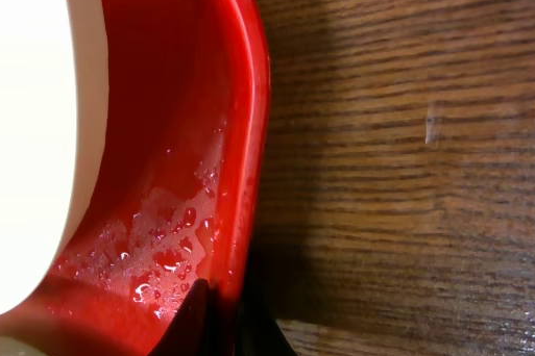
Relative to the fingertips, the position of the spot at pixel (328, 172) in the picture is higher.
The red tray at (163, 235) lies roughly 2.6 cm from the fingertips.
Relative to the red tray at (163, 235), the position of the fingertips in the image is lower.
